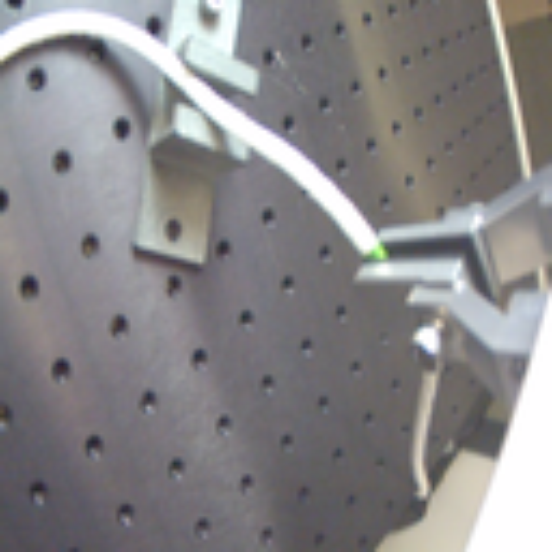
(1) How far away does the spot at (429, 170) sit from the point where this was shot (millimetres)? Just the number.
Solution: 271
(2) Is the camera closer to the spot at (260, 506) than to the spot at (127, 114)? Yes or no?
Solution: No
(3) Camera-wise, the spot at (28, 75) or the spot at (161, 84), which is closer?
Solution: spot at (28, 75)
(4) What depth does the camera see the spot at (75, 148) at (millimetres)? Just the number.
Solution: 148
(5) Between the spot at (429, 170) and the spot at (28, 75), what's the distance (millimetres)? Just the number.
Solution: 226
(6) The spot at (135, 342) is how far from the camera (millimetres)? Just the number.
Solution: 163
